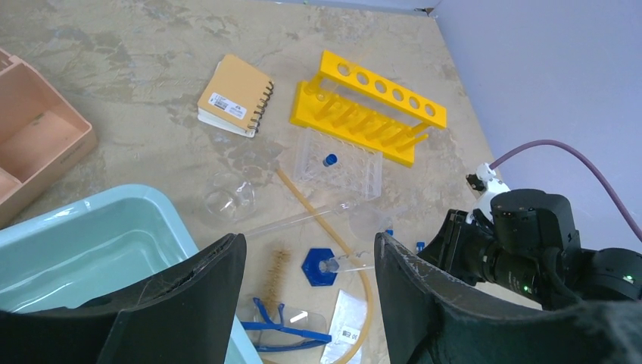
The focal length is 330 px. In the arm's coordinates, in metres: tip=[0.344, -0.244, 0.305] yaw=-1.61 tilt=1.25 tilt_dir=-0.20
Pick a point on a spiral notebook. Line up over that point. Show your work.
Spiral notebook: at (235, 98)
Where the gripper would land: (212, 285)
Error right in the picture ≈ -0.005 m (measured parallel to the ground, though from here the point appears right of the landing spot)
Error up in the picture ≈ 0.252 m
Picture right, in the arm's axes = (cos(yaw), sin(yaw)) = (cos(-1.61), sin(-1.61)) = (-0.039, -0.999)
Picture up, in the arm's axes = (-sin(yaw), cos(yaw)) = (0.999, -0.039)
Move = error right × picture right + error up × picture up = -0.005 × (-0.039, -0.999) + 0.252 × (0.999, -0.039) = (0.252, -0.005) m
New position = tip + move = (0.344, -0.244) + (0.252, -0.005) = (0.596, -0.249) m
Distance to move = √(0.252² + (-0.005)²) = 0.252 m
Lined up to begin with (within 0.02 m)? 0.252 ≥ 0.02, so no
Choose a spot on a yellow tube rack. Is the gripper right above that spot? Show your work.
Yellow tube rack: at (324, 111)
Where the gripper would land: (212, 285)
Error right in the picture ≈ 0.121 m
Error up in the picture ≈ 0.251 m
Picture right, in the arm's axes = (cos(yaw), sin(yaw)) = (cos(-1.61), sin(-1.61)) = (-0.039, -0.999)
Picture up, in the arm's axes = (-sin(yaw), cos(yaw)) = (0.999, -0.039)
Move = error right × picture right + error up × picture up = 0.121 × (-0.039, -0.999) + 0.251 × (0.999, -0.039) = (0.246, -0.131) m
New position = tip + move = (0.344, -0.244) + (0.246, -0.131) = (0.590, -0.375) m
Distance to move = √(0.246² + (-0.131)²) = 0.279 m
Lined up (within 0.02 m)? 0.279 ≥ 0.02, so no
